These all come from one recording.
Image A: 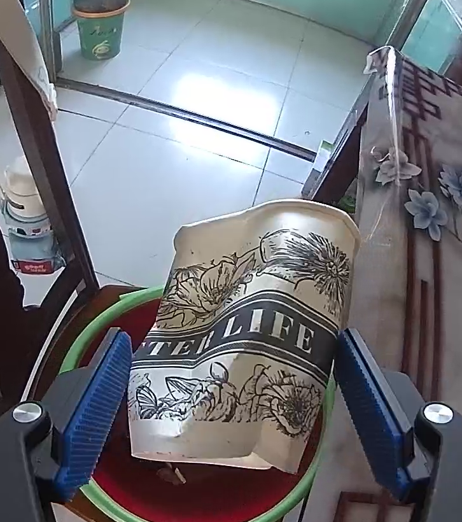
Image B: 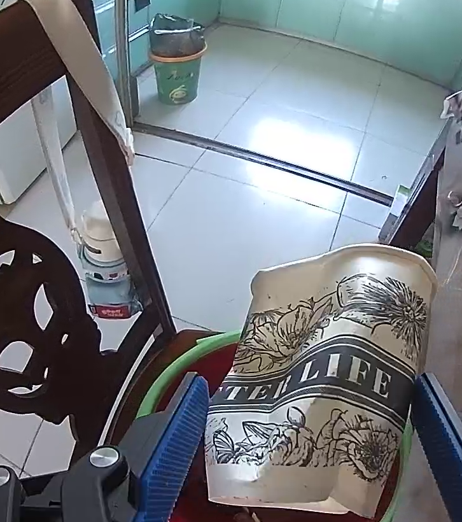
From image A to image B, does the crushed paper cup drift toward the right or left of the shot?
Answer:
right
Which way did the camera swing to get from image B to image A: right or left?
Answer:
right
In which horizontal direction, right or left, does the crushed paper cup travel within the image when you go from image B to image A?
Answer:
left
